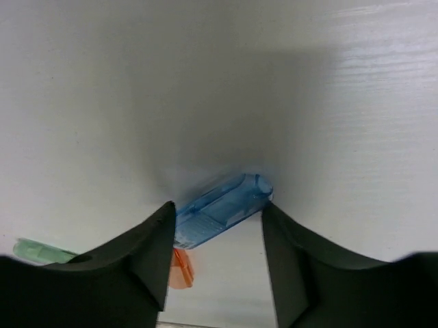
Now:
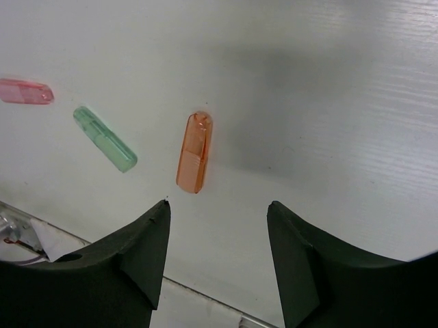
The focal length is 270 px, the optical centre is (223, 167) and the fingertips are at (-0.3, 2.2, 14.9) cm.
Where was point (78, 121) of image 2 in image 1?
[27, 253]
